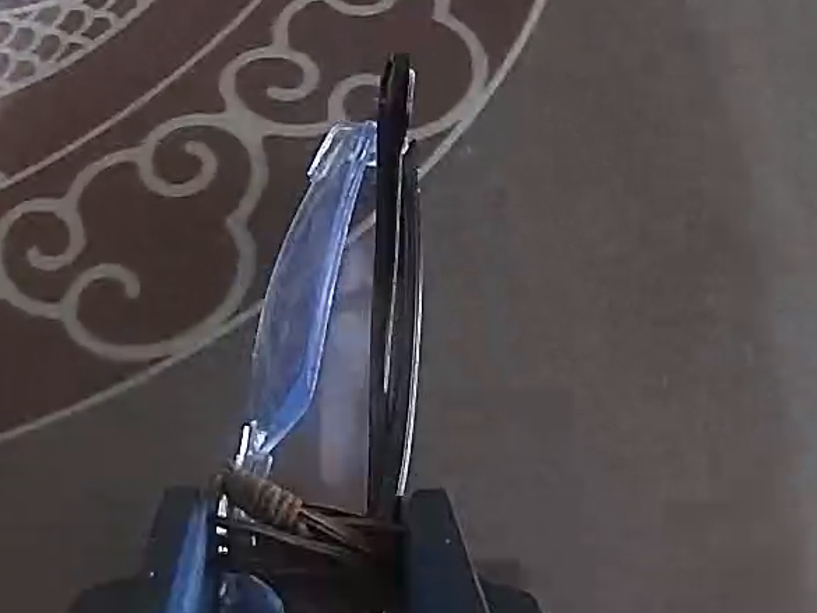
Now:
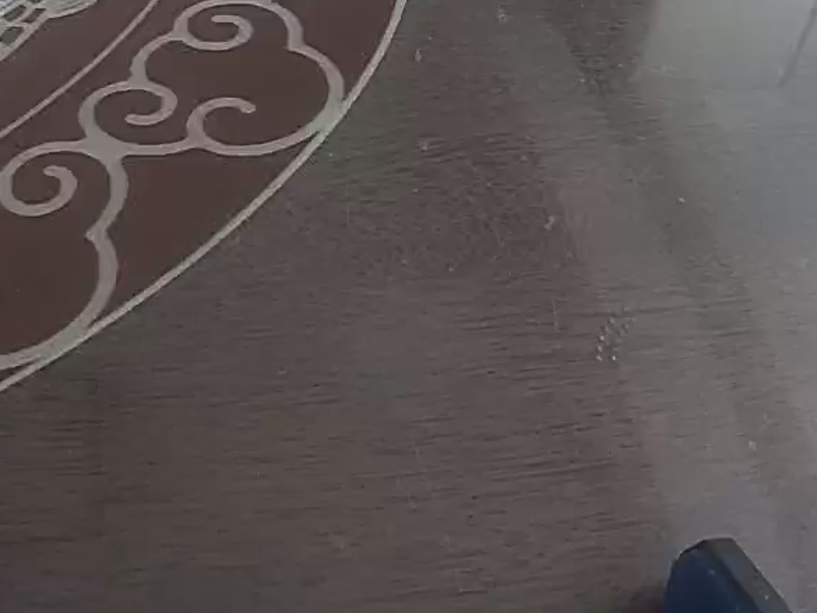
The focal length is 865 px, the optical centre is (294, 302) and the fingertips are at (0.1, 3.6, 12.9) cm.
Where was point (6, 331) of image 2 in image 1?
[148, 320]
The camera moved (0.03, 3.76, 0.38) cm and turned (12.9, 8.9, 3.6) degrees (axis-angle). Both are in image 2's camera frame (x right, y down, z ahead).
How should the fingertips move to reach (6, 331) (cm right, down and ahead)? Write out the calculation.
Match in image 1: (148, 320)
Lens distortion: small
Corrected for the turn = (148, 320) rotated by (-12.9, -8.9, -3.6) degrees = (5, 539)
Shift in y = 539 - 331 = 208 px
Pixels from centre = 539 - 302 = 237 px
Depth = (focal length × move down - pixels from centre × move ahead) / shift = (865 × 3.76 - 237 × 0.38) / 208 = (3252.4 - 90.06) / 208 = 3162.34 / 208 = 15.2 cm
Right of the camera ≈ -5.3 cm
Down from the camera ≈ 0.5 cm
From the fingertips = (right, down, depth) - fingertips = (-5.3, 0.5, 15.2) - (0.1, 3.6, 12.9) = (-5.4, -3.1, 2.3) cm
If I closed now, would that point be between the fingertips? no
